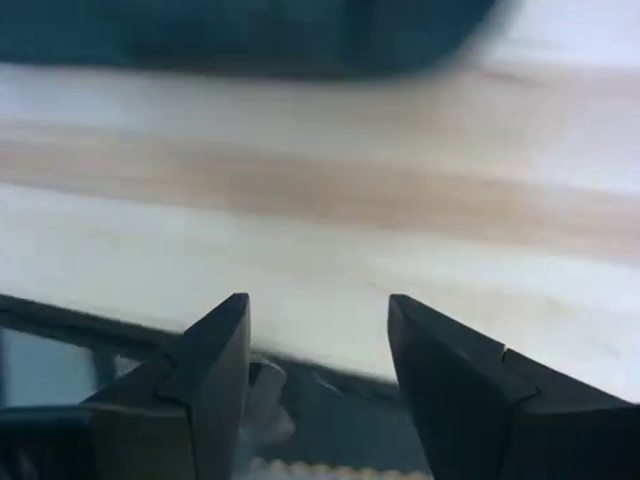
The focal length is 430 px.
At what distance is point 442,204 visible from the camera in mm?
184

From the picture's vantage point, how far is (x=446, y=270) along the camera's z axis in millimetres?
190

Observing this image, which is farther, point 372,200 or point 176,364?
point 372,200

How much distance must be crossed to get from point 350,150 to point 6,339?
226 mm

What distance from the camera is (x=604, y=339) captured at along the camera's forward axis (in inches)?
7.34

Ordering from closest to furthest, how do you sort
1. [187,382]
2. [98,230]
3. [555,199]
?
[187,382], [555,199], [98,230]

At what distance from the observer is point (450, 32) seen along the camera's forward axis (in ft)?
0.543

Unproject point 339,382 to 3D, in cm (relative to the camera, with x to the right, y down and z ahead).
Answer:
(0.9, 6.9, 21.1)

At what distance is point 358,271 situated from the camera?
197mm

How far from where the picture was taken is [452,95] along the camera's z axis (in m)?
0.173

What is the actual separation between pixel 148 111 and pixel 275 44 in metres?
0.067

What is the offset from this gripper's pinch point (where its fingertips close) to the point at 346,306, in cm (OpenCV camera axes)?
(0.9, 1.2, 9.2)

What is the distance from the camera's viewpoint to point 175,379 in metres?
0.063

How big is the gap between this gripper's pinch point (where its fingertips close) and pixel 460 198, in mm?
98

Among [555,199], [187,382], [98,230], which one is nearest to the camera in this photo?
[187,382]

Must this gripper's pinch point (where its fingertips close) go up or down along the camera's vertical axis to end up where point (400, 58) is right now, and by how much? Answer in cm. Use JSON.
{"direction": "up", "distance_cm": 8.9}

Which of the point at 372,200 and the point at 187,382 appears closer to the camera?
the point at 187,382

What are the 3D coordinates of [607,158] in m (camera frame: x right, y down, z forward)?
(0.108, -0.031, 0.170)

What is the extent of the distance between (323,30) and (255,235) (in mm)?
92

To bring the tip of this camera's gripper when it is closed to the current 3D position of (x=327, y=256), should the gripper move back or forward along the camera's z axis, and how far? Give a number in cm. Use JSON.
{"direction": "forward", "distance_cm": 8.8}

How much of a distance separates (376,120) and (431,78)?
2.6cm

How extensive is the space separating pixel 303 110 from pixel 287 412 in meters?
0.139

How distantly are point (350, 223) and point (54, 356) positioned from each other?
0.187 m

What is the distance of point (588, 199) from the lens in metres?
0.174

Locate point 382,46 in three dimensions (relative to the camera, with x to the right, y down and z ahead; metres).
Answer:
(0.024, -0.075, 0.168)

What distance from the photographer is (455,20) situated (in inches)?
6.46
